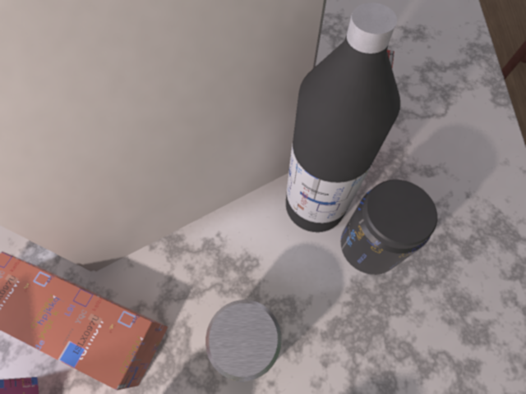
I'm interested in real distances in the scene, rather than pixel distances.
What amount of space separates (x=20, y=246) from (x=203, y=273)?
10.25 inches

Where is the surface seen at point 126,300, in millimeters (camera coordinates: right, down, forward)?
(-177, 136, 465)

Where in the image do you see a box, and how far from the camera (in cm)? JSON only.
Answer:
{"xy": [76, 324], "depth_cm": 38.7}

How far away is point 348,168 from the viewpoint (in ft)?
1.100

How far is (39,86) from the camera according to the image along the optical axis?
22.6 centimetres

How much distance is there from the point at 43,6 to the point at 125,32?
0.047 m

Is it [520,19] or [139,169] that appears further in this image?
[520,19]

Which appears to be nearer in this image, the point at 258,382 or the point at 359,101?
the point at 359,101

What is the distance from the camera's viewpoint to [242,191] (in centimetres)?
51.2

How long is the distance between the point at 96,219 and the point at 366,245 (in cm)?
29.6

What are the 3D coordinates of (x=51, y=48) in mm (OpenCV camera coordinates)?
(-125, -88, 210)

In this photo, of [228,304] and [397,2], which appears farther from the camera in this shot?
[397,2]

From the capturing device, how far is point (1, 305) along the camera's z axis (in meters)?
0.396

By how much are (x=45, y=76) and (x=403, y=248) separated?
34.4 centimetres

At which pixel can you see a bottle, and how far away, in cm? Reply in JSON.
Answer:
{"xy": [342, 121], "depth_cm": 28.2}

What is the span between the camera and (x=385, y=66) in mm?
262

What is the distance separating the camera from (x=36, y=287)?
0.404 m

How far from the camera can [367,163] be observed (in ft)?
1.124

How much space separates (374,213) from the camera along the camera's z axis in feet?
1.232
